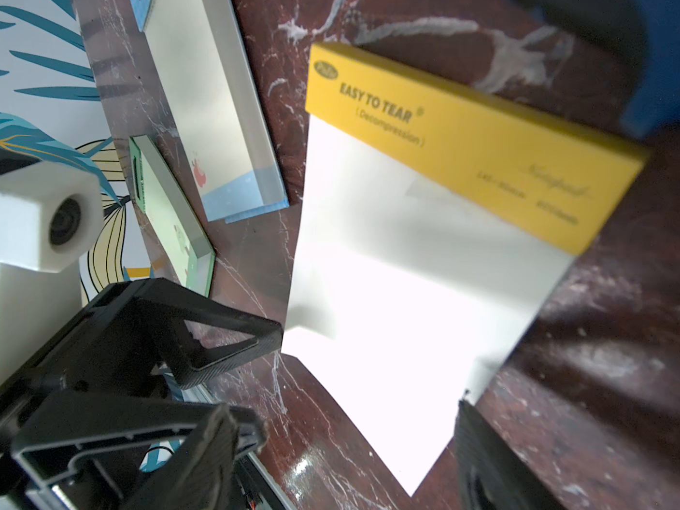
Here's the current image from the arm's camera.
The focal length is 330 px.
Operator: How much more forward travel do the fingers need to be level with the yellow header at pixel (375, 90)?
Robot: 3.6cm
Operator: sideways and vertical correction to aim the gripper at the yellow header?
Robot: Right 0.9cm / up 8.0cm
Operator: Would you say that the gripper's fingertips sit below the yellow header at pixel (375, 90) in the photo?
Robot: Yes
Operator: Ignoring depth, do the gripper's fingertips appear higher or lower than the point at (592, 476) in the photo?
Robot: Higher
